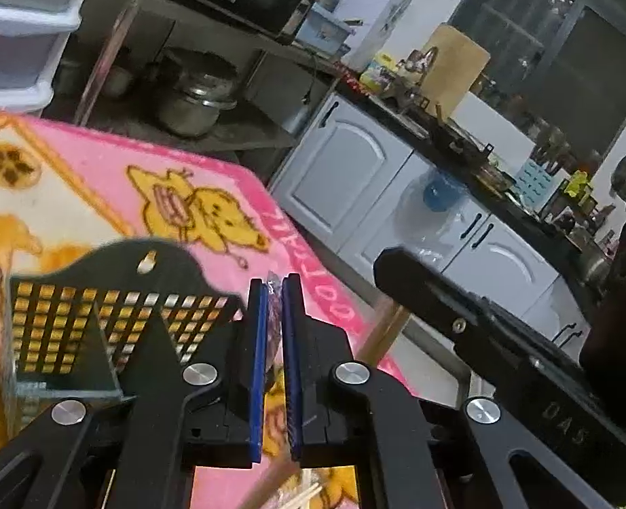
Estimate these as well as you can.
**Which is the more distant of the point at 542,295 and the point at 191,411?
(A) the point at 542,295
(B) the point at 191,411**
(A) the point at 542,295

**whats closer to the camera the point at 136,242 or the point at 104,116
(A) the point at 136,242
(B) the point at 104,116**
(A) the point at 136,242

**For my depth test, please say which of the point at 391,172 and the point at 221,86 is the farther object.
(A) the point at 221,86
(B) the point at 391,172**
(B) the point at 391,172

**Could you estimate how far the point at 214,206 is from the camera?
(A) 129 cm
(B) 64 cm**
(B) 64 cm

